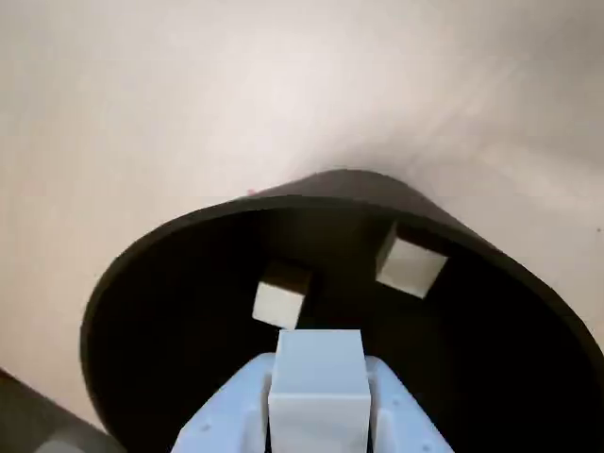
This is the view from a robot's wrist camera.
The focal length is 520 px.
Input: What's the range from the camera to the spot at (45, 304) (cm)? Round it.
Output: I'd estimate 28 centimeters.
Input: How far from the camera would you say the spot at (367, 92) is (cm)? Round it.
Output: Approximately 18 centimeters.
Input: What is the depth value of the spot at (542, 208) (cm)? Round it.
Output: 19 centimeters from the camera.
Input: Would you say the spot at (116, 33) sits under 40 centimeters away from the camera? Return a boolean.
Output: true
